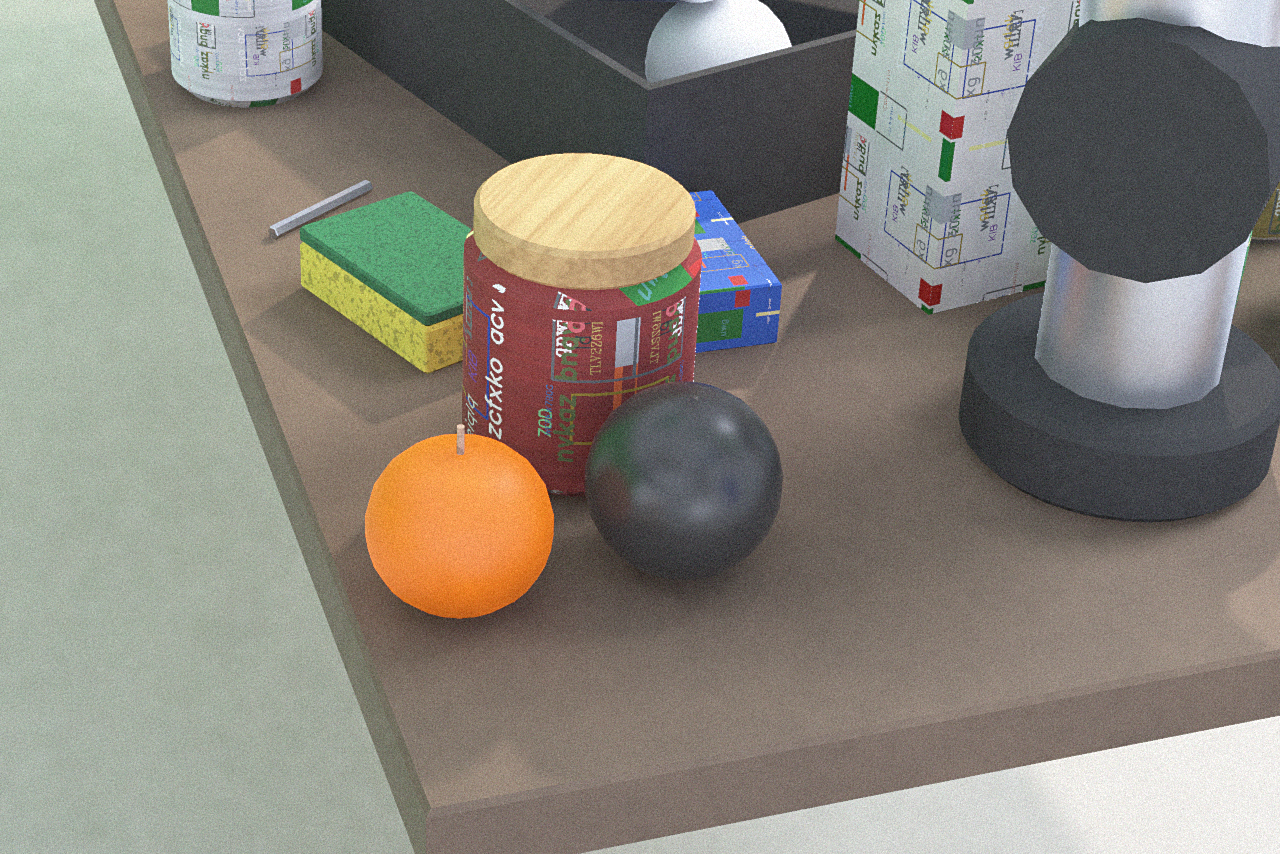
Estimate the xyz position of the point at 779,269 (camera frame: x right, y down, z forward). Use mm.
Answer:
(58, -66, 1014)

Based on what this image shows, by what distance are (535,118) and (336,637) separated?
0.311 meters

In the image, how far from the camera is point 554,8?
1226 mm

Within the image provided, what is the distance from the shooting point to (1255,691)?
2.673 ft

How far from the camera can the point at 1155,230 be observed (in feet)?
2.668

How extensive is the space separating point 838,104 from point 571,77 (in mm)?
117

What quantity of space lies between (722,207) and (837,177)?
9.1 centimetres

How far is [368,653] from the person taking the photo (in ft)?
2.577

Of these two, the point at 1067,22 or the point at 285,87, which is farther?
the point at 285,87

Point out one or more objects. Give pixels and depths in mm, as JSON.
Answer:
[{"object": "sponge", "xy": [393, 275], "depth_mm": 937}]

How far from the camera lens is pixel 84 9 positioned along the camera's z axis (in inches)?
113.71

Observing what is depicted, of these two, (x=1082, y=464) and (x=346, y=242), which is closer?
(x=1082, y=464)

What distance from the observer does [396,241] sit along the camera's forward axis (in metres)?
0.960

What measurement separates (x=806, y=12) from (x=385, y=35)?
22.6cm

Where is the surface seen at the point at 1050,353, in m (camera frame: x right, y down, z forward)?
(0.148, -0.027, 0.880)

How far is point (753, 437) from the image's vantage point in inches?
31.41

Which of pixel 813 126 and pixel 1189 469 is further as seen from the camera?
pixel 813 126

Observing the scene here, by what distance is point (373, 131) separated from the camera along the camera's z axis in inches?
43.49
